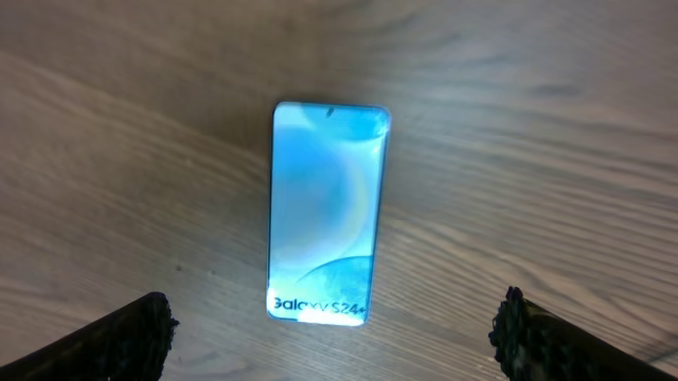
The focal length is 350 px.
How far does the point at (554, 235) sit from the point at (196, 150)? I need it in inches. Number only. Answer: 10.3
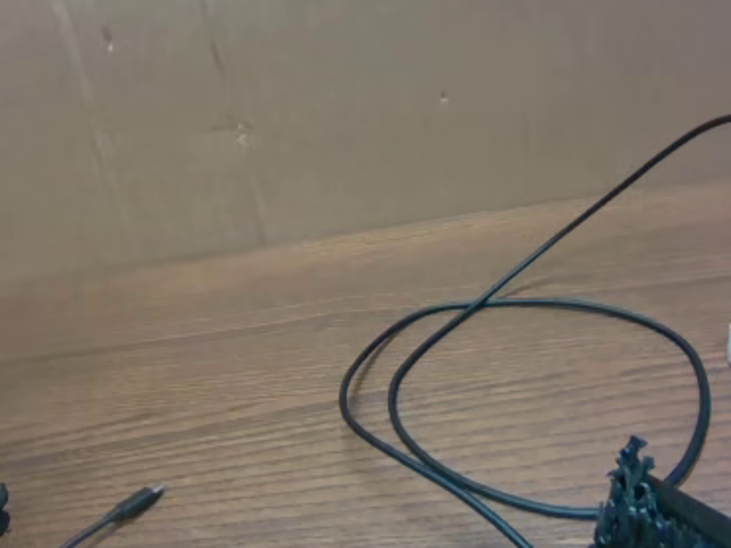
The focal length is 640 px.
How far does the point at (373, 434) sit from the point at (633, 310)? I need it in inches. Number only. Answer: 7.8
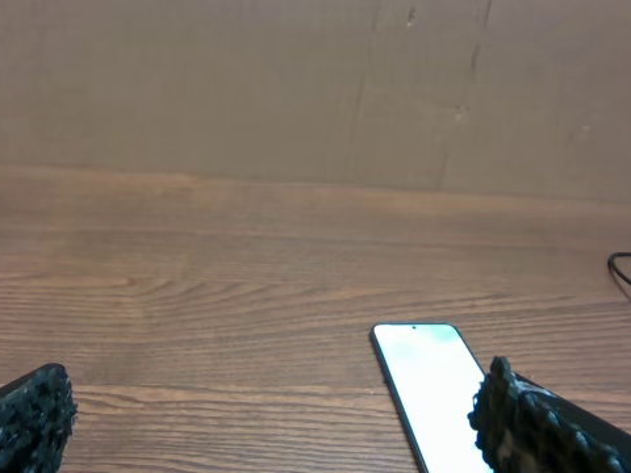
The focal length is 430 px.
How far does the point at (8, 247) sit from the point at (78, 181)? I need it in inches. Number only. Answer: 6.6
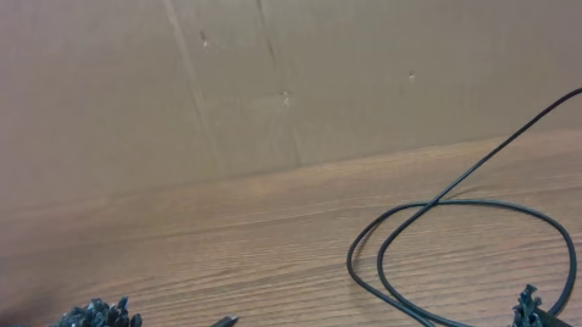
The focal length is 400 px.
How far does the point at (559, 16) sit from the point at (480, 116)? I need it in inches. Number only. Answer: 6.3
